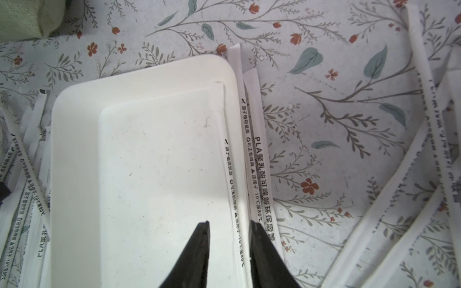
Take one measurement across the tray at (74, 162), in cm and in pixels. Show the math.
Actual size ≈ 20.0 cm
Opposite edges: (50, 175), (244, 170)
Apparent size = sqrt((244 - 50)^2 + (175 - 170)^2) = 194 px
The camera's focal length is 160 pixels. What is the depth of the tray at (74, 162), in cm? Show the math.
Depth = focal length * actual size / apparent size = 160 * 20.0 / 194 = 16.5 cm
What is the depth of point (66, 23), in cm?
22.6
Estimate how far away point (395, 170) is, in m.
0.141
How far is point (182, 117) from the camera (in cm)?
18.0
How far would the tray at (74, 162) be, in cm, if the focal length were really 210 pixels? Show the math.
Depth = focal length * actual size / apparent size = 210 * 20.0 / 194 = 21.6 cm
